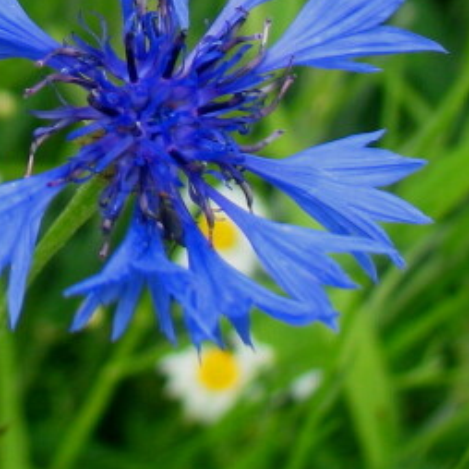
[request] What gripper opening do I need for the cornflower center at [161, 115]? A rough figure will do.
[reply] 0.02 m
[request] Tell me how far into the scene the cornflower center at [161, 115] sits, measured from the camera. A rough figure will do.
[reply] 0.17 m
